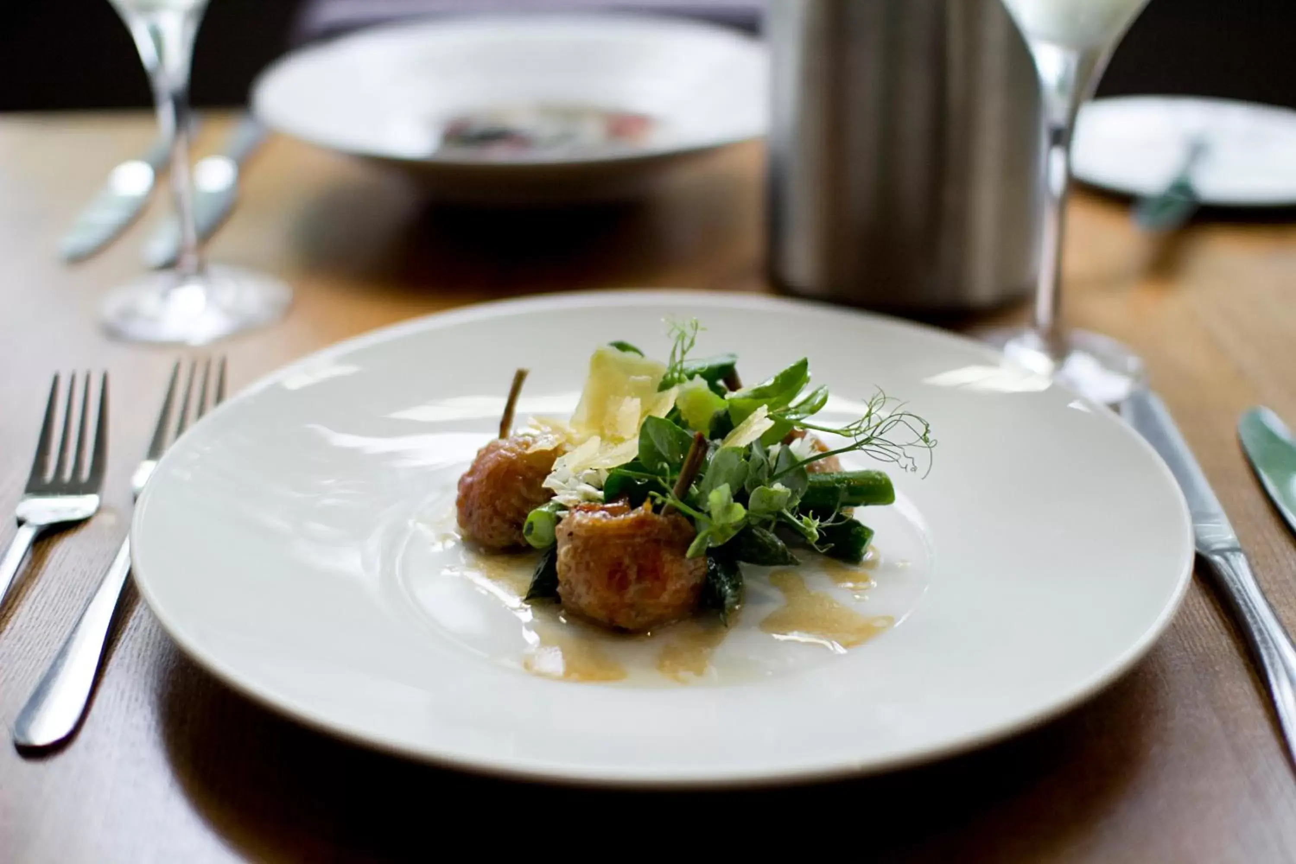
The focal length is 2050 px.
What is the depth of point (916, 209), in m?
0.821
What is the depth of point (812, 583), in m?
0.589
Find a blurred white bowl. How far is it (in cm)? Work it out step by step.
Position in the image: (521, 77)
Opposite edges: (253, 104), (766, 96)
Span in pixels = √((766 − 253)² + (104 − 96)²) = 513 px
Real span ≈ 26.8 cm
Depth = focal length × real span / span in pixels = 2050 × 26.8 / 513 = 107.1 cm
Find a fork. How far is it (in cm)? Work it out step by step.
Position in the image: (95, 618)
Opposite edges: (36, 746), (208, 362)
Span in pixels = √((208 − 36)² + (746 − 362)²) = 421 px
Real span ≈ 11.5 cm
Depth = focal length × real span / span in pixels = 2050 × 11.5 / 421 = 56.0 cm
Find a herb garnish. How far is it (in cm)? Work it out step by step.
Position in the image: (752, 466)
Opposite edges: (534, 513), (935, 443)
Span in pixels = √((935 − 534)² + (513 − 443)²) = 407 px
Real span ≈ 11.8 cm
Depth = focal length × real span / span in pixels = 2050 × 11.8 / 407 = 59.4 cm
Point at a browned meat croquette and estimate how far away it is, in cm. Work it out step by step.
Position in the image: (627, 565)
Opposite edges: (557, 544), (701, 588)
Span in pixels = √((701 − 557)² + (588 − 544)²) = 151 px
Real span ≈ 4.1 cm
Depth = focal length × real span / span in pixels = 2050 × 4.1 / 151 = 55.7 cm
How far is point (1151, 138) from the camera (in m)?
1.016
